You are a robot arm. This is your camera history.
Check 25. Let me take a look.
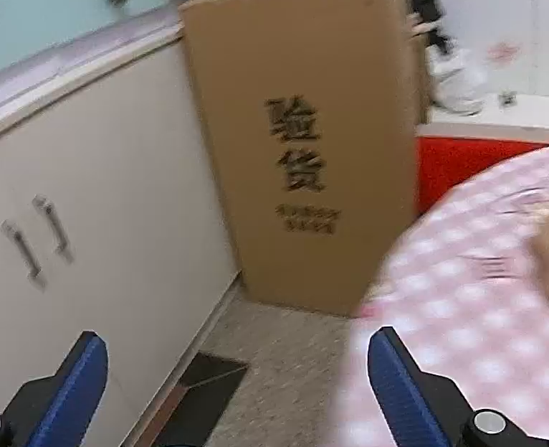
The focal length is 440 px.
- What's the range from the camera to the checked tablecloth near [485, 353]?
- I'd estimate 8 inches.
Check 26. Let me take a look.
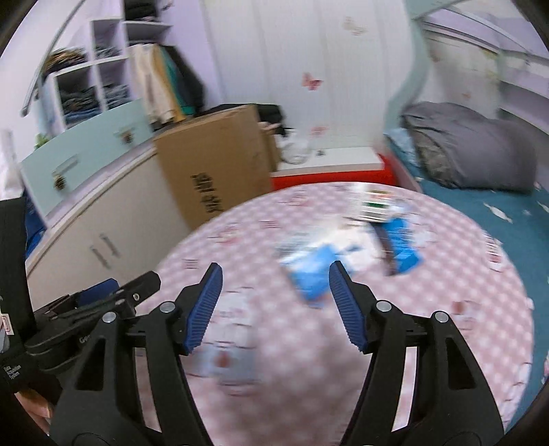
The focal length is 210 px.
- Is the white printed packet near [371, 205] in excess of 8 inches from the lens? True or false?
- true
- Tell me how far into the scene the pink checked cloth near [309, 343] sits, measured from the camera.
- I'd estimate 7 inches.
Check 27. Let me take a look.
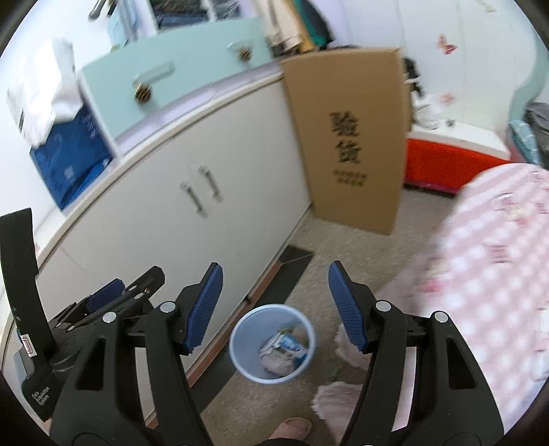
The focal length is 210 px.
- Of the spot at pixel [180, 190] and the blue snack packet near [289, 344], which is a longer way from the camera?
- The blue snack packet near [289, 344] is farther.
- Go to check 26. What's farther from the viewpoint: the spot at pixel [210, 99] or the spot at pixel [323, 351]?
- That's the spot at pixel [210, 99].
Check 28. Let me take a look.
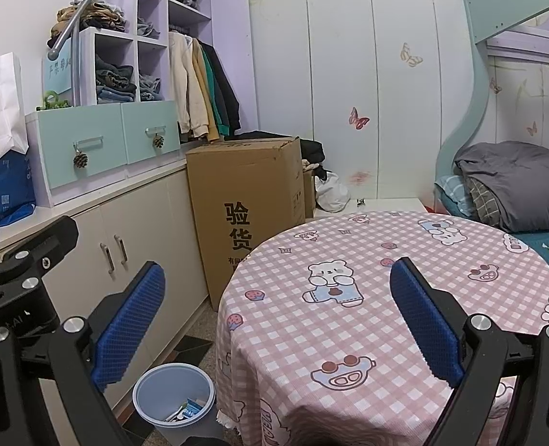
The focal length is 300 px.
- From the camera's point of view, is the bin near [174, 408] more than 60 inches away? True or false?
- false
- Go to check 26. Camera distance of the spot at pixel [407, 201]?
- Depth: 12 inches.
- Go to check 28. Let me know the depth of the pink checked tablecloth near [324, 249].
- The depth is 22 inches.
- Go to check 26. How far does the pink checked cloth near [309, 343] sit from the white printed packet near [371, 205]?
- 8 inches or so.
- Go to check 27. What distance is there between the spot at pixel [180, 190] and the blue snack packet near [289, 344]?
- About 24 inches, straight-line.
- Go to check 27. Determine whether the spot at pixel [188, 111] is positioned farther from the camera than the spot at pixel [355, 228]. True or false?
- false
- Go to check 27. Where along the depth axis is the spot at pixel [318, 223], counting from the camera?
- Looks like 44 inches.
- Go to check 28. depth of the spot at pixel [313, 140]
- Around 68 inches.
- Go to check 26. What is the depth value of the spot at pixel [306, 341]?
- That's 7 inches.
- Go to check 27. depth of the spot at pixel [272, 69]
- The spot at pixel [272, 69] sits about 31 inches away.
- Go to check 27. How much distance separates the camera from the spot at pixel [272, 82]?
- I'd say 27 inches.
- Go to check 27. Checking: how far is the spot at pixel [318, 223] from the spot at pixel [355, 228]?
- approx 8 inches
